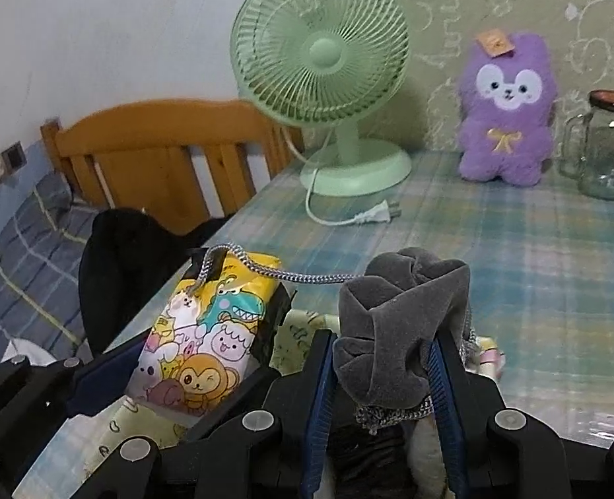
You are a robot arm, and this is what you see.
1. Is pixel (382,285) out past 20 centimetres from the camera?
Nope.
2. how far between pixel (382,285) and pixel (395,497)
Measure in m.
0.148 metres.
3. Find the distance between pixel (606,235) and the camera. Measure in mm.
382 millimetres.
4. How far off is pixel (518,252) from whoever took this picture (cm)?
39.5 centimetres.
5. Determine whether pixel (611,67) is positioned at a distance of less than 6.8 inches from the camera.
Nope.
